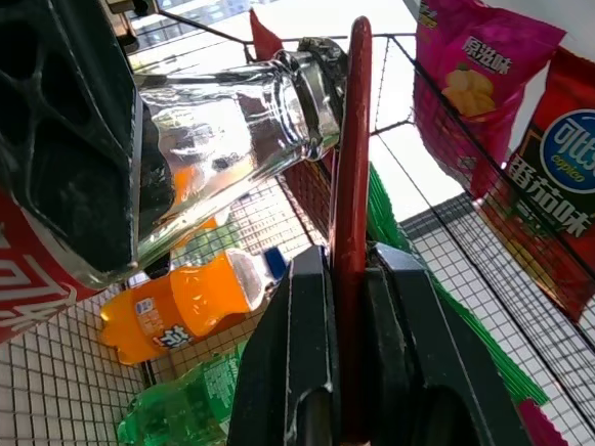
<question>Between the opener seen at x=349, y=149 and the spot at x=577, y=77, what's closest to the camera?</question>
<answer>The opener seen at x=349, y=149</answer>
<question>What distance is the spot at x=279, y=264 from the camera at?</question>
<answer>36.0 centimetres</answer>
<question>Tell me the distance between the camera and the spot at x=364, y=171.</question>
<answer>8.6 centimetres</answer>
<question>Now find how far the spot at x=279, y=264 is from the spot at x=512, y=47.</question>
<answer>24.6 centimetres</answer>
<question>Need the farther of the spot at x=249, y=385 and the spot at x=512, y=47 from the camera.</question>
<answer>The spot at x=512, y=47</answer>
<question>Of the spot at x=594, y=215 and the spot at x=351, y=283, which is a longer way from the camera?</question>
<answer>The spot at x=594, y=215</answer>
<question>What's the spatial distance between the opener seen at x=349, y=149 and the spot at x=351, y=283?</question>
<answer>3.1 centimetres</answer>
